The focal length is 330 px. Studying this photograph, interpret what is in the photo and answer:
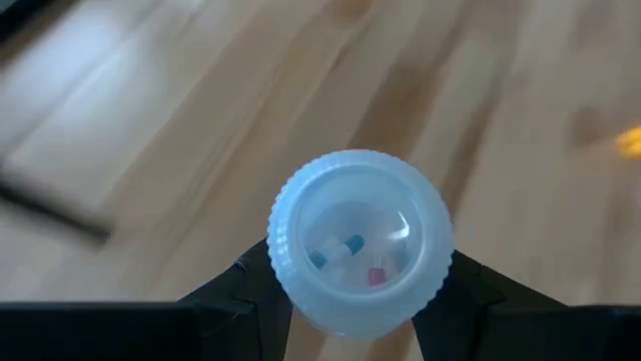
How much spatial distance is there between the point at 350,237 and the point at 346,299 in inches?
0.59

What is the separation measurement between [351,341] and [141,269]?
14.0 cm

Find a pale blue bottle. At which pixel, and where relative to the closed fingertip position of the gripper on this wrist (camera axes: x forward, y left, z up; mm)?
[360,241], offset (-34, 1, 6)

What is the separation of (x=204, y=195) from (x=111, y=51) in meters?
0.170

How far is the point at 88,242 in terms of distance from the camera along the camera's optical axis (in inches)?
8.47

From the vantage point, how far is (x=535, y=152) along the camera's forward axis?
23.6cm

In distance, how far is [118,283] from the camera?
0.205m

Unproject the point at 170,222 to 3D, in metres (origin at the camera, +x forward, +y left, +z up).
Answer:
(0.220, 0.104, -0.027)

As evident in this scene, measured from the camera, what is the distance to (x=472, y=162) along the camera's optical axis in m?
0.234

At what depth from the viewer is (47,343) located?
0.114 ft

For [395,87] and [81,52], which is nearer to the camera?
[395,87]

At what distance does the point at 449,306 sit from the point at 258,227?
6.44 inches

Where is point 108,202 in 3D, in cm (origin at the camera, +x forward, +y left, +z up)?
(22.6, 15.1, -1.3)

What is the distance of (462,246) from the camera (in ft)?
0.691

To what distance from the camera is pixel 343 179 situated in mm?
75

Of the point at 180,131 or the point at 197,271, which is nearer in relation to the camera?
the point at 197,271

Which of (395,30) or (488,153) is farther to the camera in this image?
(395,30)

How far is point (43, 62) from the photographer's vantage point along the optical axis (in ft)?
0.911
